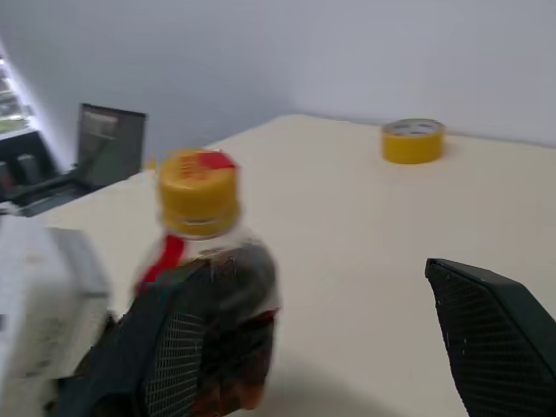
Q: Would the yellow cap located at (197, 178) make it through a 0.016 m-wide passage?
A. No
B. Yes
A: A
